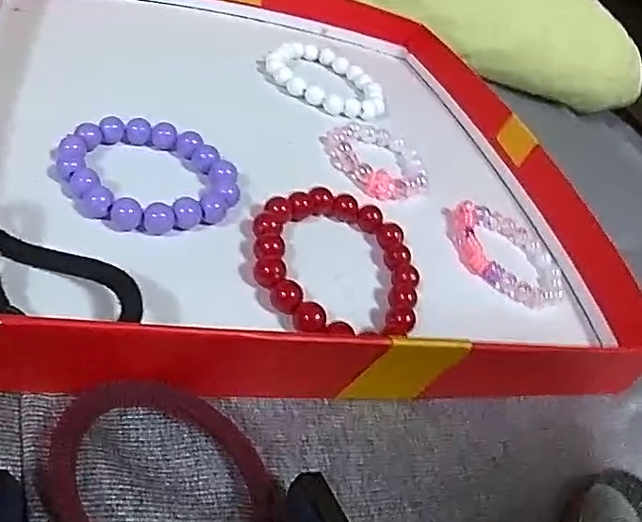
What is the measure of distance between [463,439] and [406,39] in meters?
0.291

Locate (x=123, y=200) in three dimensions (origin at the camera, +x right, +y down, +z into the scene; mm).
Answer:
(-56, -18, 161)

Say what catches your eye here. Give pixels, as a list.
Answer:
- maroon hair tie (161,489)

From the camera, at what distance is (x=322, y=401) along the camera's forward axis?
152mm

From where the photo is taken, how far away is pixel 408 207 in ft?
0.761

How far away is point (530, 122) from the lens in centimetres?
42.8

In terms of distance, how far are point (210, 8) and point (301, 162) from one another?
0.505ft

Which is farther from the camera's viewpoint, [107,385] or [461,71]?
[461,71]

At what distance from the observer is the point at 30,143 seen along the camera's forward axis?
0.584ft

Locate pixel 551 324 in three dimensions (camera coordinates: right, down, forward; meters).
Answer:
(0.094, 0.022, 0.219)

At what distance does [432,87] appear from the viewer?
13.92 inches

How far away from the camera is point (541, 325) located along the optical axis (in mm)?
216

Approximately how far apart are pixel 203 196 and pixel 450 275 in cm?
9.4

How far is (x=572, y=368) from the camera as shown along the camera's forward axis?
17.9 cm

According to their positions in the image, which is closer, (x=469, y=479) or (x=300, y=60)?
(x=469, y=479)

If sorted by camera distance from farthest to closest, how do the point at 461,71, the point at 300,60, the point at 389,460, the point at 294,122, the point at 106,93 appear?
the point at 461,71
the point at 300,60
the point at 294,122
the point at 106,93
the point at 389,460

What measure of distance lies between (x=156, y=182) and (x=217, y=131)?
4.5 cm

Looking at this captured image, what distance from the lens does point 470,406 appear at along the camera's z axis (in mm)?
174
